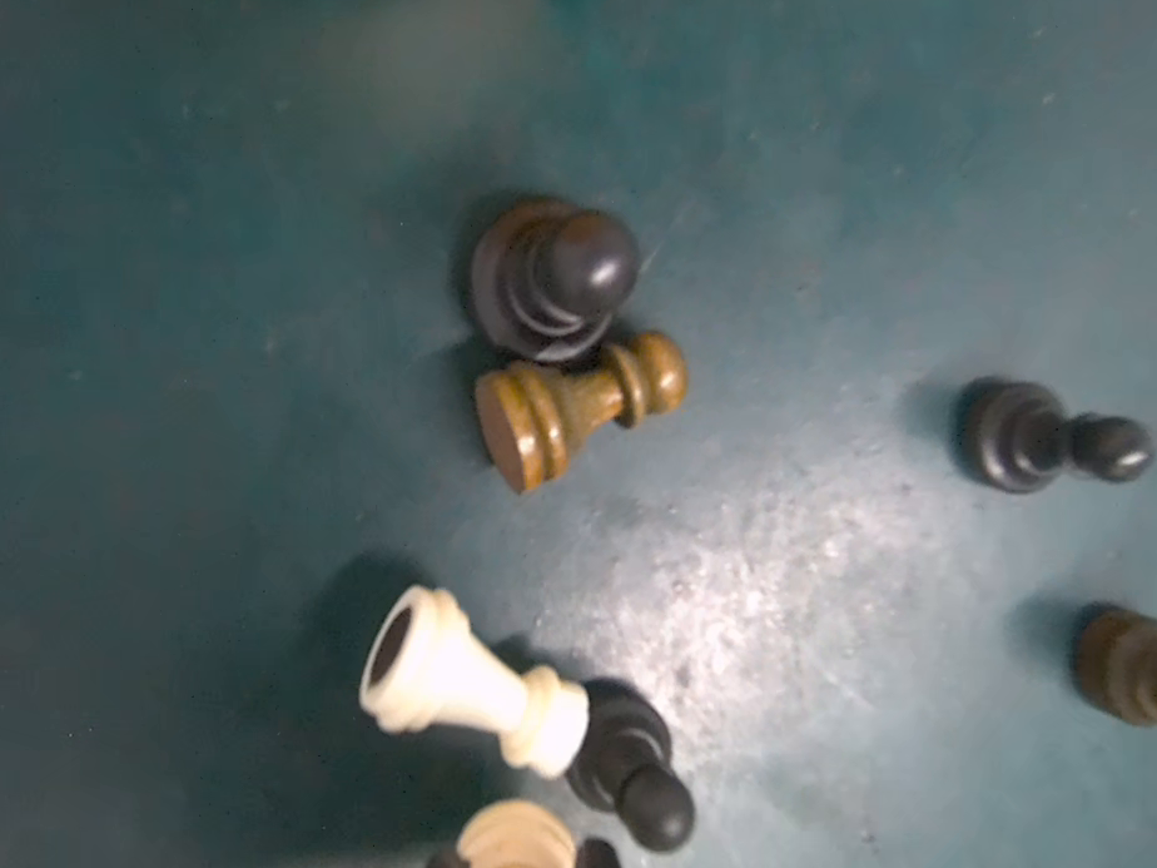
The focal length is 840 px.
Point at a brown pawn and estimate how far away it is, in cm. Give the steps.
Location: (541, 410)
Endpoints: (486, 441), (683, 358)
Size in pixels = sqrt((683 - 486)^2 + (441 - 358)^2) = 214 px
Physical size: about 2.7 cm
Distance from the camera = focal length * physical size / size in pixels = 840 * 2.7 / 214 = 10.6 cm
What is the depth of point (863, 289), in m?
0.12
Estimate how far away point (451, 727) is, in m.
0.12
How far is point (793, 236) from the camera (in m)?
0.12
